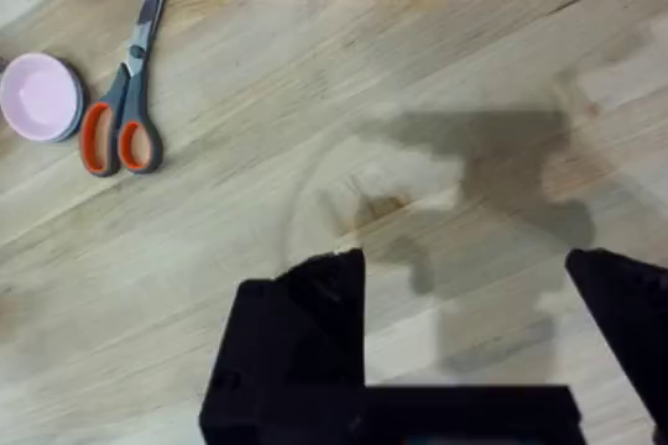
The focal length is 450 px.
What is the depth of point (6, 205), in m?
0.452
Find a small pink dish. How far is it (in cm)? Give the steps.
Pixel: (41, 100)
Edges: (41, 53), (41, 141)
Size in pixels = 141 − 53 = 88 px
Physical size ≈ 7.9 cm
Depth = focal length × physical size ÷ size in pixels = 450 × 7.9 ÷ 88 = 40.4 cm
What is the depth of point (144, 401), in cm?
45.2
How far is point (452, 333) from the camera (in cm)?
39.9
